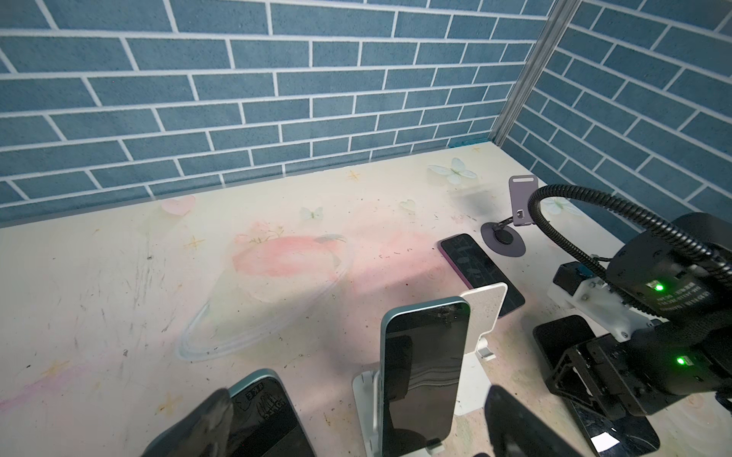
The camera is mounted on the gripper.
Q: wrist cam: the teal phone at (265,432) above or below the jaws' center line, how far
No need to be exact. Say it as you would aloud.
A: seven centimetres down
Q: Relative to where the hand is now, is the teal phone at (265,432) left or right?
A: left
Q: Please tell me the depth of the teal phone at (265,432) as seen from the camera. No need to be exact. Say it as you would aloud.
A: fifteen centimetres
